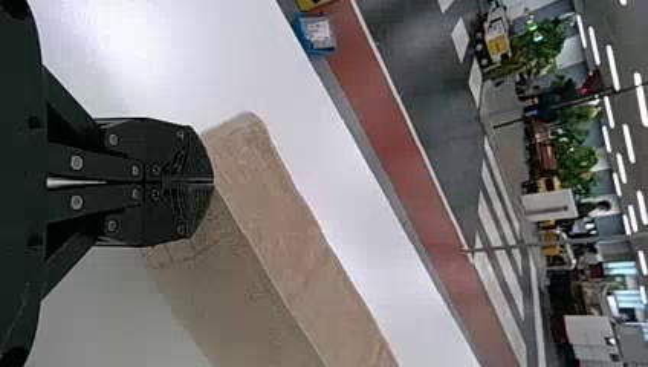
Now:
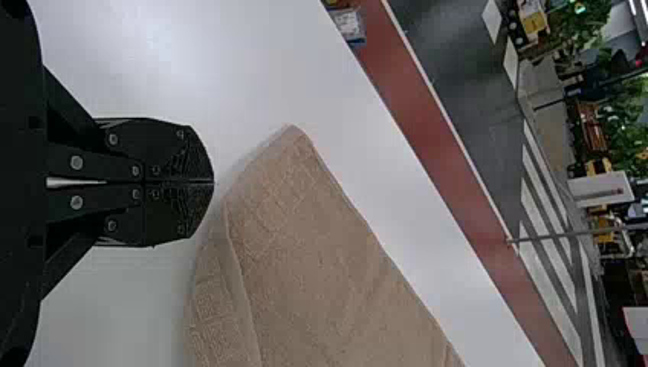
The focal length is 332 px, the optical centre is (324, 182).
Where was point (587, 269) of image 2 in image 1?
[535, 280]
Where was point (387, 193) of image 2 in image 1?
[335, 199]
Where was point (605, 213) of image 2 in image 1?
[553, 228]
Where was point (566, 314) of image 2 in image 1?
[514, 322]
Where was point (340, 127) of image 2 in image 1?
[291, 134]
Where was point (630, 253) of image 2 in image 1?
[572, 265]
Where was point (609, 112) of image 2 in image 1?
[560, 134]
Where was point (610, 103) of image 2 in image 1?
[561, 125]
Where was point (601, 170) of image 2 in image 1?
[551, 187]
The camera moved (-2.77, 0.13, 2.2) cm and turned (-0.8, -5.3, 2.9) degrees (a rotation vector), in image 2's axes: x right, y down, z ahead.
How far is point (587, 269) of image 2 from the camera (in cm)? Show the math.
In image 1: (535, 280)
Lens distortion: small
Corrected for the turn = (535, 280) rotated by (0.8, 5.3, -2.9) degrees = (585, 269)
Parallax in x = 585 - 587 = -2 px, too small to triangulate
Depth by eye ≈ 655.7 cm
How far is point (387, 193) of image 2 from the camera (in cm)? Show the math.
In image 1: (335, 199)
Lens distortion: small
Corrected for the turn = (335, 199) rotated by (0.8, 5.3, -2.9) degrees = (367, 193)
Parallax in x = 367 - 387 = -20 px
Pixels from centre = 367 - 324 = 43 px
Depth = (focal length × move right - pixels from centre × move ahead) / parallax = (332 × (-2.77) - 43 × 2.2) / (-20) = (-919.64 - 94.6) / (-20) = -1014.24 / (-20) = 50.7 cm
